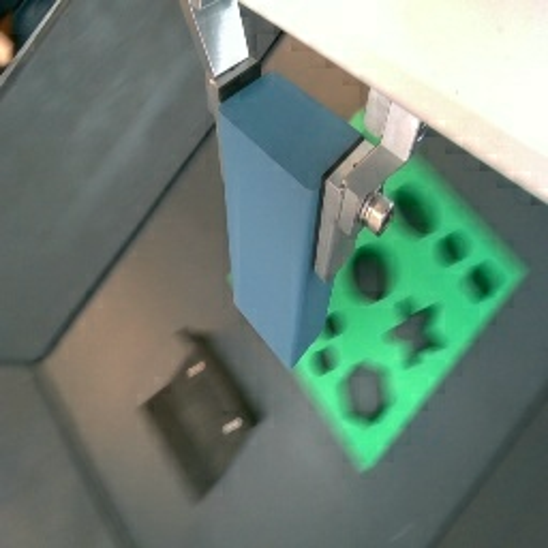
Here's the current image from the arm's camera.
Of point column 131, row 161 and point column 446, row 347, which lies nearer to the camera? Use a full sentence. Of point column 131, row 161 and point column 446, row 347, the lower depth value goes to point column 446, row 347.
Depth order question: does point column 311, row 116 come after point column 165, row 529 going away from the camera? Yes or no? no
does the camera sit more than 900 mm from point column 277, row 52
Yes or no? no
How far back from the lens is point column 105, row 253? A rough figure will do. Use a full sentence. From where the picture was taken, point column 105, row 253 is about 506 mm away.
